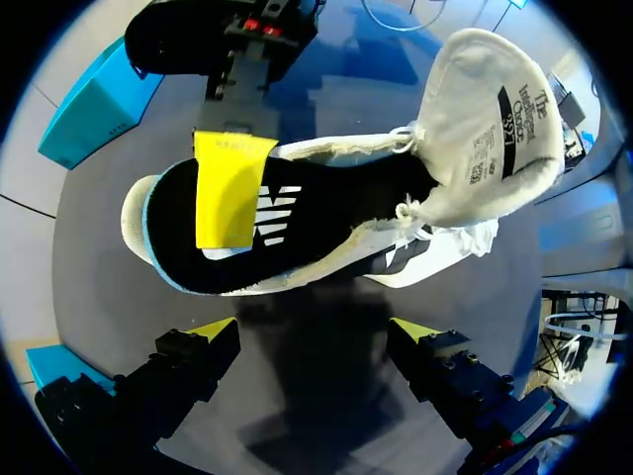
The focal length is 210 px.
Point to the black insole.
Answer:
(298,233)

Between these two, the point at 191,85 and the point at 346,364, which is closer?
the point at 346,364

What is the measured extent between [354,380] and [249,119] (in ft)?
0.979

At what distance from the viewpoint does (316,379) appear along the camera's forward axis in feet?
0.536

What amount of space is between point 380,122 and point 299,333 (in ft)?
0.789

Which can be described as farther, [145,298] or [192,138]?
[192,138]

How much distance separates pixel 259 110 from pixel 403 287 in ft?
0.816

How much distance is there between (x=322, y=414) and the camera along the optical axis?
0.156 meters

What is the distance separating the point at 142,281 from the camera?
0.173m

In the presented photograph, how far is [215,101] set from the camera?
0.211 m

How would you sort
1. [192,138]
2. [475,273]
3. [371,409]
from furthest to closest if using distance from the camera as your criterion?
[192,138] → [475,273] → [371,409]

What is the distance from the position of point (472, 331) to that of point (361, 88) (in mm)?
327

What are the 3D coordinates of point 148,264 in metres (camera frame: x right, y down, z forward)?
(-0.182, 0.025, 0.177)

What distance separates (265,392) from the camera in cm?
16.0

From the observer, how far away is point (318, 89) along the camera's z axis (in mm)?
214

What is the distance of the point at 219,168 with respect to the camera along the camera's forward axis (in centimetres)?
6.1

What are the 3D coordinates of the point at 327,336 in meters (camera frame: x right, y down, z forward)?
(0.012, 0.083, 0.170)

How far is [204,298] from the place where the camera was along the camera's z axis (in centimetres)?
17.3
